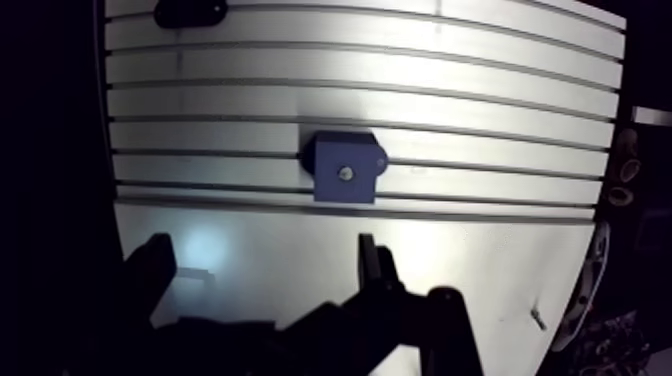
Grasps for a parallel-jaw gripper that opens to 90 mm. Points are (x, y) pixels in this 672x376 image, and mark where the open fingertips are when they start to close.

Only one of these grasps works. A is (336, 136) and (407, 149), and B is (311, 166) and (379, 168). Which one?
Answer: B

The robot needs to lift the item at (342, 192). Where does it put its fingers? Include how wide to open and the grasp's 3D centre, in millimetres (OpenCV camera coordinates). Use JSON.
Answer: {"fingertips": [[309, 163], [381, 167]], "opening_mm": 90, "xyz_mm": [17, -40, 478]}

